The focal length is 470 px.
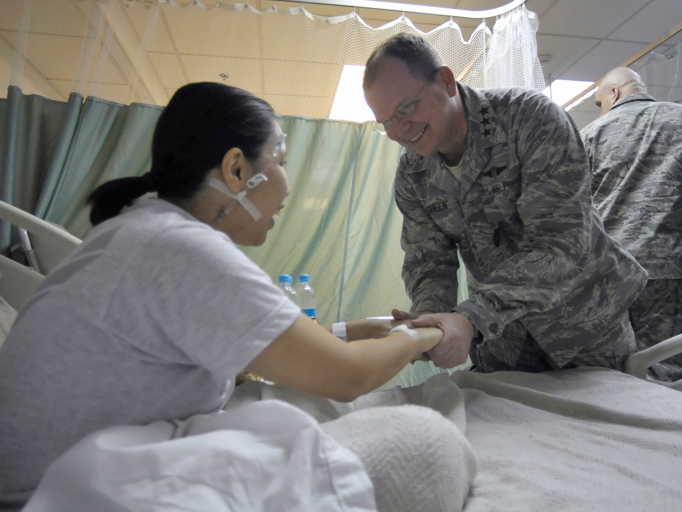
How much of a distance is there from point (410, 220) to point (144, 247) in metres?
1.28

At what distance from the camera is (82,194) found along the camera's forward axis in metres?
2.26

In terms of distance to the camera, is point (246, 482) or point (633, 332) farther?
point (633, 332)

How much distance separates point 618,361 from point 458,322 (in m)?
0.68

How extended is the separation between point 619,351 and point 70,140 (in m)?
2.44

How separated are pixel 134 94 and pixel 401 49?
4.83 ft

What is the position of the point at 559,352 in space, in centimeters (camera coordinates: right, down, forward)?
(72, 32, 154)

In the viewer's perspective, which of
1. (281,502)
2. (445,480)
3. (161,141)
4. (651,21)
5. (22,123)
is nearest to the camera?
(281,502)

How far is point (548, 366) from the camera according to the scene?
1.66 metres

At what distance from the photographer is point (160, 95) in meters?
2.56

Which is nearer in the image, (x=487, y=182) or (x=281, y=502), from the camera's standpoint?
(x=281, y=502)

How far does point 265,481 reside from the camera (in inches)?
21.9

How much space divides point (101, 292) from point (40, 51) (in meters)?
2.30

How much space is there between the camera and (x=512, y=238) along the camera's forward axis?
5.27 feet

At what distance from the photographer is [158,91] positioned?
2579mm

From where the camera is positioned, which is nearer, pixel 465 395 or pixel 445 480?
pixel 445 480

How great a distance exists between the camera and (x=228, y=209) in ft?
3.44

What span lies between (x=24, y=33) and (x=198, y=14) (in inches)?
31.7

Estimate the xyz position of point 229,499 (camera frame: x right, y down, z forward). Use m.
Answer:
(-0.12, 0.27, 0.53)

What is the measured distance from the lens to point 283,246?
2.49 m

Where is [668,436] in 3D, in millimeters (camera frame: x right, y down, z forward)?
(731, 402, 1043)

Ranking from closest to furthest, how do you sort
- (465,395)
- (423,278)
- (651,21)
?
(465,395) < (423,278) < (651,21)

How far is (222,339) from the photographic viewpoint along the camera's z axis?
701mm
